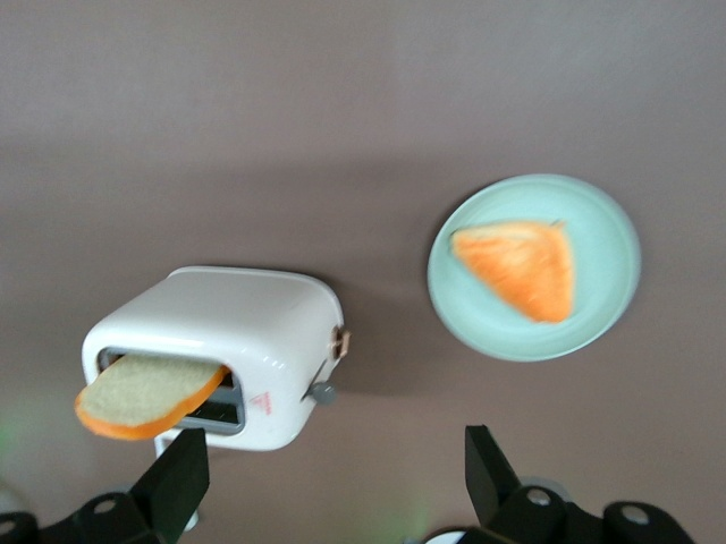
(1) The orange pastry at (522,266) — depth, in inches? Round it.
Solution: 17 in
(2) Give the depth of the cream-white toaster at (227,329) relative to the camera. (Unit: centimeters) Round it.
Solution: 40 cm
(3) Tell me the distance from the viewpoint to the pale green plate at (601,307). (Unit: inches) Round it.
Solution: 18 in
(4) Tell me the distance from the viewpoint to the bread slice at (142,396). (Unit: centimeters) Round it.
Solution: 37 cm
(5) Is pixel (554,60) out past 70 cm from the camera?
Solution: no
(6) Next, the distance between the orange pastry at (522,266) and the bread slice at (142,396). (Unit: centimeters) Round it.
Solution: 36 cm
